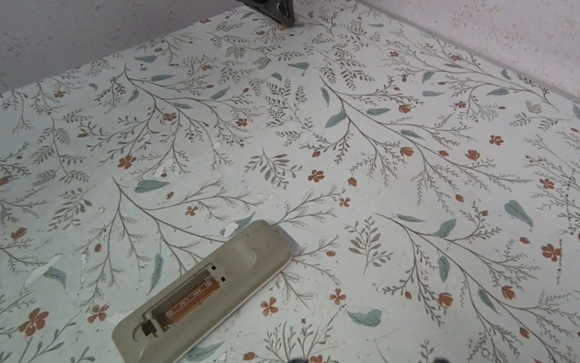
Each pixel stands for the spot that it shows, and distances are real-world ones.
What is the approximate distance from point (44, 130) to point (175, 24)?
31.6 cm

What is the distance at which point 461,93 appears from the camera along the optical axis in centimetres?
43.3

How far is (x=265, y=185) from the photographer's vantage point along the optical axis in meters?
0.380

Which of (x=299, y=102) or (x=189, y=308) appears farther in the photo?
(x=299, y=102)

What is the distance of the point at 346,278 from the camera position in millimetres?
297

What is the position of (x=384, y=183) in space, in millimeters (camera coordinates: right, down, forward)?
(99, 2, 356)

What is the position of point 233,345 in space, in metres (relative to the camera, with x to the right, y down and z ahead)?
(-0.038, 0.114, 0.282)

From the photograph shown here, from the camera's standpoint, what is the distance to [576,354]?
0.733 ft

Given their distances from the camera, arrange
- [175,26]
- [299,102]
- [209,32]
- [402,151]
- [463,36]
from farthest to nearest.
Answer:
[175,26] > [209,32] > [463,36] > [299,102] > [402,151]

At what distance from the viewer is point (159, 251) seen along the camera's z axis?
0.348m

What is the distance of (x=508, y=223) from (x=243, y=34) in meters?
0.484

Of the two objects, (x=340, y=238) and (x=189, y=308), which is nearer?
(x=189, y=308)

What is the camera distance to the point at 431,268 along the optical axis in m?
0.288

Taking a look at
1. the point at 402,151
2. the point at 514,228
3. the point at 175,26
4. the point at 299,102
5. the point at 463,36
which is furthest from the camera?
the point at 175,26

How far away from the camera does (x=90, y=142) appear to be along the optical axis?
0.465 meters

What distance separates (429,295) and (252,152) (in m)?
0.240

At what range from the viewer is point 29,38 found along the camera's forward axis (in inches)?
24.13

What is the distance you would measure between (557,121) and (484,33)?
0.666 ft

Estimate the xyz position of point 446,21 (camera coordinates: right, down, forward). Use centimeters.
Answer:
(26.5, -25.5, 55.6)

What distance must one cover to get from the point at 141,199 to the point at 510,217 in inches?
14.32

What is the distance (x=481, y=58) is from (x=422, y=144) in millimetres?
211

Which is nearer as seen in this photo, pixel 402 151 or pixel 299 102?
pixel 402 151

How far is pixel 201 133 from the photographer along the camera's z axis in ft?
1.477
